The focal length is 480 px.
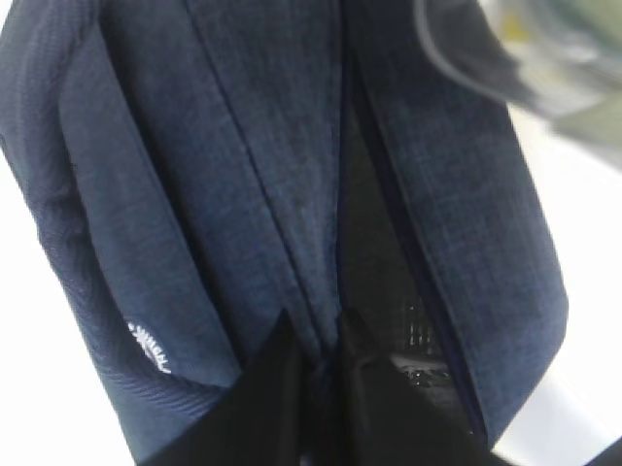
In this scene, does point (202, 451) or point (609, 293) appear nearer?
point (202, 451)

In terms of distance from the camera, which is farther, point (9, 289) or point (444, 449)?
point (9, 289)

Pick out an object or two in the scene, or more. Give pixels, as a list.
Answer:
- lunch box (544,58)

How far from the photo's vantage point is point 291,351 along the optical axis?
95 mm

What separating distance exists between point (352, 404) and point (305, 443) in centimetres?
2.2

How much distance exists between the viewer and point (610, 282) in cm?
33.4

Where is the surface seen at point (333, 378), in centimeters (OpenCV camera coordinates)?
(0.5, 3.3, 9.9)

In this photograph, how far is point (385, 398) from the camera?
7.9 centimetres

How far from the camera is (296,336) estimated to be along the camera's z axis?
101 mm

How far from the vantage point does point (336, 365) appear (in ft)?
0.32

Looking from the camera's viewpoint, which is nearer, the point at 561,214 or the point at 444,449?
the point at 444,449

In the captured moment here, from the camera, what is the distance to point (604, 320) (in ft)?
1.09

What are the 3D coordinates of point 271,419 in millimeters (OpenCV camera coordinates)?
(-6, 31, 73)

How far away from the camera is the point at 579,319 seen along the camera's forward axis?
1.092ft

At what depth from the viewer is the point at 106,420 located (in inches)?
12.82
